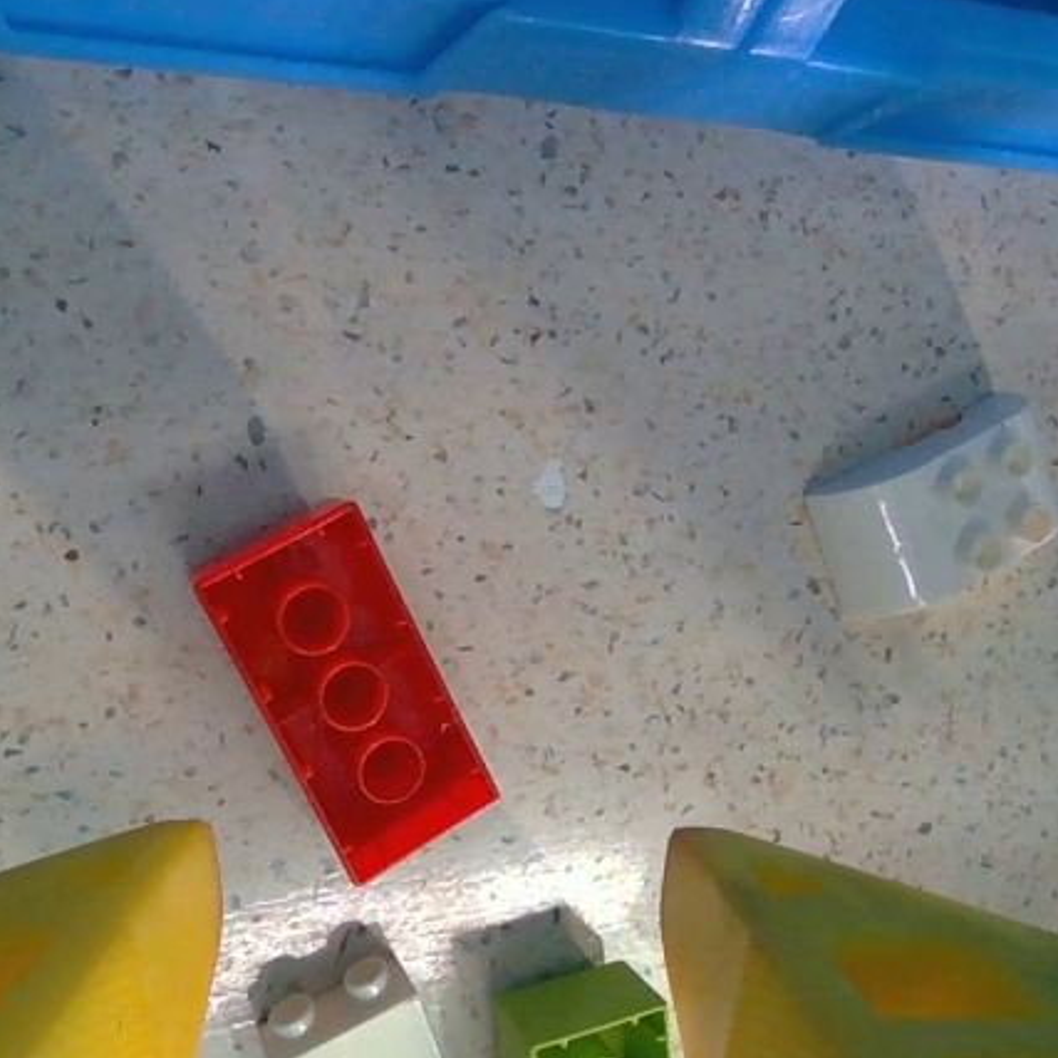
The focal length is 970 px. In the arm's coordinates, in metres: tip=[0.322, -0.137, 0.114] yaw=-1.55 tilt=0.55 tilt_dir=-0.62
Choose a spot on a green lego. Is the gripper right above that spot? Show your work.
Green lego: pixel (590, 1049)
Where the gripper would land: (282, 699)
Gap right in the image ≈ 0.064 m
Gap up in the image ≈ -0.078 m
Image right, in the arm's axes = (cos(yaw), sin(yaw)) = (cos(-1.55), sin(-1.55)) = (0.021, -1.000)
Image up, in the arm's axes = (-sin(yaw), cos(yaw)) = (1.000, 0.021)
Move = gap right × image right + gap up × image up = 0.064 × (0.021, -1.000) + (-0.078) × (1.000, 0.021) = (-0.077, -0.066) m
Target = tip + move = (0.322, -0.137) + (-0.077, -0.066) = (0.245, -0.203) m
Distance to move = √((-0.077)² + (-0.066)²) = 0.101 m
Lined up (within 0.02 m)? 0.101 ≥ 0.02, so no
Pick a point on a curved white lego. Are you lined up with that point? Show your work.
Curved white lego: pixel (937, 516)
Where the gripper would land: (282, 699)
Gap right in the image ≈ 0.146 m
Gap up in the image ≈ 0.031 m
Image right, in the arm's axes = (cos(yaw), sin(yaw)) = (cos(-1.55), sin(-1.55)) = (0.021, -1.000)
Image up, in the arm's axes = (-sin(yaw), cos(yaw)) = (1.000, 0.021)
Move = gap right × image right + gap up × image up = 0.146 × (0.021, -1.000) + 0.031 × (1.000, 0.021) = (0.034, -0.145) m
Target = tip + move = (0.322, -0.137) + (0.034, -0.145) = (0.356, -0.282) m
Distance to move = √(0.034² + (-0.145)²) = 0.149 m
Lined up (within 0.02 m)? 0.149 ≥ 0.02, so no
